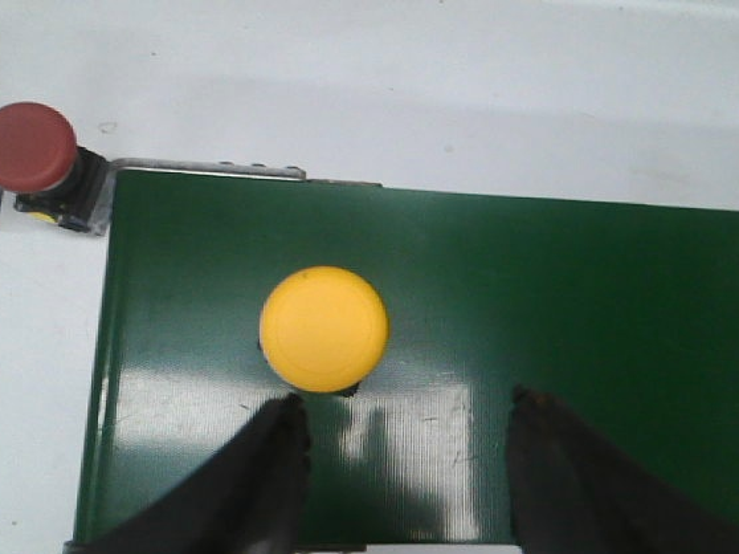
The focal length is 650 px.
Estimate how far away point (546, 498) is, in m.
0.103
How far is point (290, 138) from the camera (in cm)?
35.2
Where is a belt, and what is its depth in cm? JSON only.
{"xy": [576, 333], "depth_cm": 28.2}
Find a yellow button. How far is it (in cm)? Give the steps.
Location: (322, 330)
Edges: (281, 378), (366, 280)
Size in the image = √((366 − 281)² + (378 − 280)²) = 130 px
Real size ≈ 3.8 cm
Distance = focal length × real size ÷ size in the image = 650 × 3.8 ÷ 130 = 19.0 cm
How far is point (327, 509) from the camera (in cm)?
25.7
